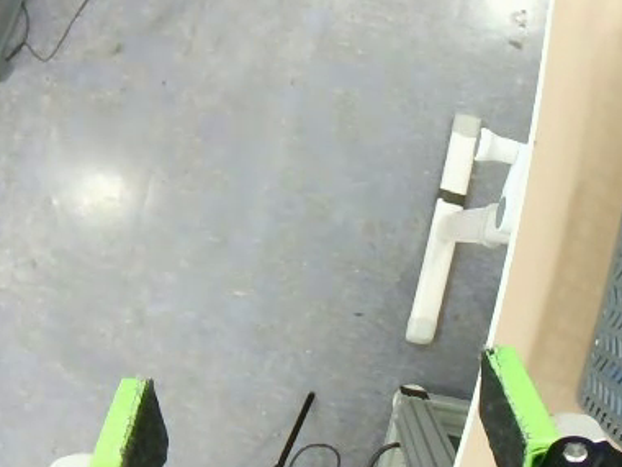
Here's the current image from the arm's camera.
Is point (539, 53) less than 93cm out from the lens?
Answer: no
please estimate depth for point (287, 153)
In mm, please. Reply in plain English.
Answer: The z-distance from the camera to point (287, 153) is 1315mm.
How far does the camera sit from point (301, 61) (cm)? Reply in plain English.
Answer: From where the picture was taken, point (301, 61) is about 131cm away.
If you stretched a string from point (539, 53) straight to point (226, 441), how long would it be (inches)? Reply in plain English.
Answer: The distance separating point (539, 53) and point (226, 441) is roughly 46in.
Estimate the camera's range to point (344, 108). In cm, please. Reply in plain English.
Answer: Looking through the camera, point (344, 108) is about 131cm away.
